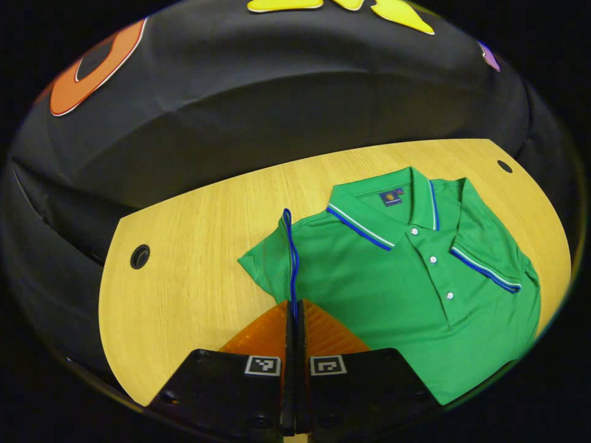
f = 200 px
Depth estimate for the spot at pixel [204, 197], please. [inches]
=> 13.0
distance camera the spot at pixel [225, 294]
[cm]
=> 20.9
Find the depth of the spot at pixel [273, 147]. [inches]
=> 12.2
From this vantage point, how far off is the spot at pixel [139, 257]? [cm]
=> 26.5
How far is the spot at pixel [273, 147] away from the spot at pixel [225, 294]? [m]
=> 0.265
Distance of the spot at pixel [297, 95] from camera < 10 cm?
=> no
